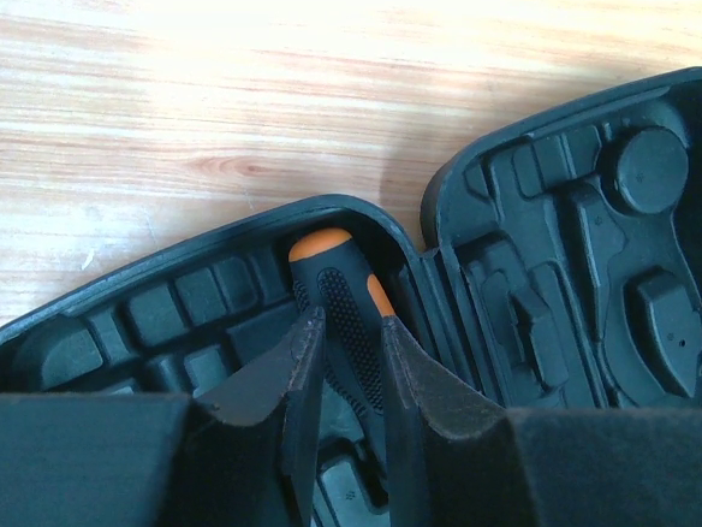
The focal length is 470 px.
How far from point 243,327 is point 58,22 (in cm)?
11.0

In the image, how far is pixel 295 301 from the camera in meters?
0.16

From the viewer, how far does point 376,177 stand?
0.17 m

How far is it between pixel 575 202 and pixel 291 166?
10.3 centimetres

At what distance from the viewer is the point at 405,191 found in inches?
6.90

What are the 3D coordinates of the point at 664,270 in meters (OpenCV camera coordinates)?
(0.127, 0.003, 0.187)

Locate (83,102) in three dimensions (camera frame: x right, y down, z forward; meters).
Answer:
(-0.084, -0.051, 0.147)

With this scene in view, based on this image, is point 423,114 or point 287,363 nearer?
point 287,363

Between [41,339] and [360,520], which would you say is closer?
[41,339]

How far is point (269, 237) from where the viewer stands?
0.15 meters

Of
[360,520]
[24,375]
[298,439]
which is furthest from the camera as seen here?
[360,520]

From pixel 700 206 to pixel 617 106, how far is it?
60 mm

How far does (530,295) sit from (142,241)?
0.14 metres

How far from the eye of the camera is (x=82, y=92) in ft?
0.48

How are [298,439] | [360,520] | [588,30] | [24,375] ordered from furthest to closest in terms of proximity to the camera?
[588,30] > [360,520] > [24,375] > [298,439]

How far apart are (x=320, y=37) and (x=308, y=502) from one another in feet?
0.47

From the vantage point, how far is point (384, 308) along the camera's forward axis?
0.15m

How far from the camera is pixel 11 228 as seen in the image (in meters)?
0.15

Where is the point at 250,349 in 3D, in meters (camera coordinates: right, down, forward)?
(-0.034, 0.029, 0.158)

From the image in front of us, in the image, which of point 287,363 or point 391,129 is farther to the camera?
point 391,129

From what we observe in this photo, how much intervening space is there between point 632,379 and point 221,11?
8.24 inches

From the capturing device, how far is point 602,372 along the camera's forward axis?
0.617 feet

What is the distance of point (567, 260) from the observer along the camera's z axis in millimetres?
176
